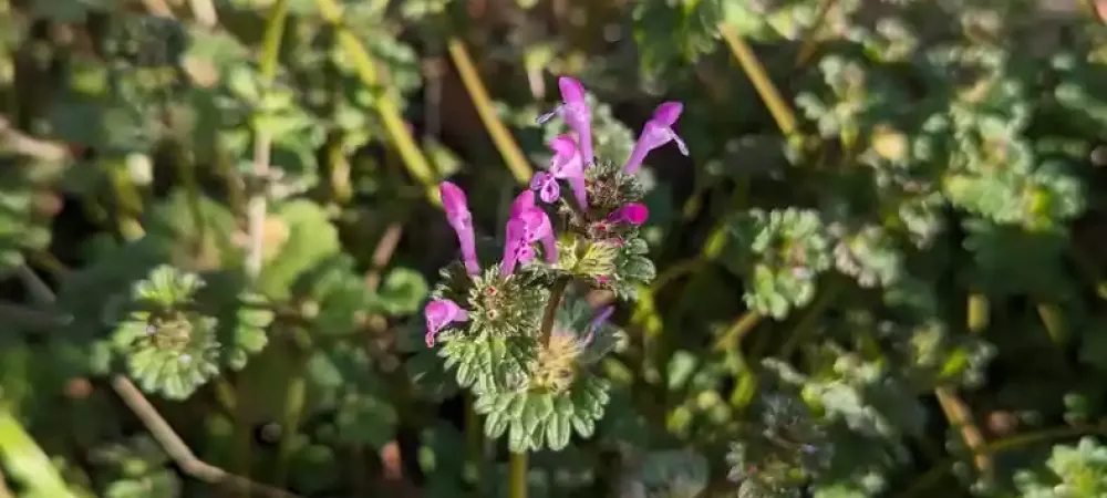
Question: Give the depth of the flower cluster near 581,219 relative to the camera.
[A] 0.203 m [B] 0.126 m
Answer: [A]

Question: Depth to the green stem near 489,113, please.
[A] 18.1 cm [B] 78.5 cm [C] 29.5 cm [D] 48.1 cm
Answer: [C]

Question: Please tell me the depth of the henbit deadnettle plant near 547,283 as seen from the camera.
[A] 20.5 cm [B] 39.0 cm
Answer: [A]

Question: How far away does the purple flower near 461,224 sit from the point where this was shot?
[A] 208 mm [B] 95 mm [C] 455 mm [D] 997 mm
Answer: [A]

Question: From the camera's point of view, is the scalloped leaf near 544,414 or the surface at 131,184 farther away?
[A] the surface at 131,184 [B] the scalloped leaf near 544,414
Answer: [A]

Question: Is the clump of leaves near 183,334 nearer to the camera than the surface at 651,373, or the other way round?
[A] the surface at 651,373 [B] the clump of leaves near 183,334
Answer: [B]

